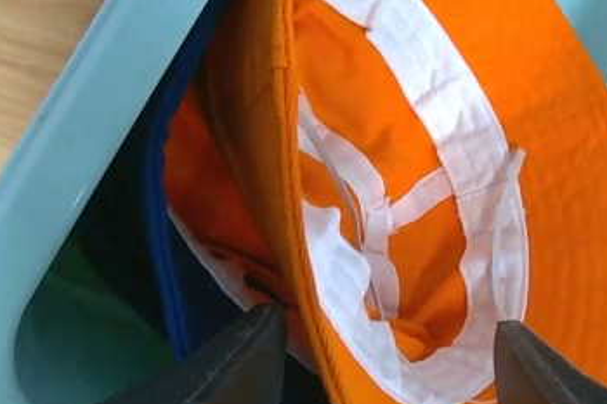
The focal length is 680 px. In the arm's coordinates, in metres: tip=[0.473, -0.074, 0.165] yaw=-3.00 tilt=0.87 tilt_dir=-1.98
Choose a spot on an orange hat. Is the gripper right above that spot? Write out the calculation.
Orange hat: at (418, 127)
Spot straight below the gripper: (200, 231)
Gap right in the image ≈ 0.091 m
Gap up in the image ≈ 0.044 m
Image right, in the arm's axes = (cos(yaw), sin(yaw)) = (cos(-3.00), sin(-3.00)) = (-0.990, -0.141)
Image up, in the arm's axes = (-sin(yaw), cos(yaw)) = (0.141, -0.990)
Move = gap right × image right + gap up × image up = 0.091 × (-0.990, -0.141) + 0.044 × (0.141, -0.990) = (-0.084, -0.056) m
Target = tip + move = (0.473, -0.074) + (-0.084, -0.056) = (0.389, -0.130) m
Length of the move = √((-0.084)² + (-0.056)²) = 0.101 m
Lined up (within 0.02 m)? 0.101 ≥ 0.02, so no
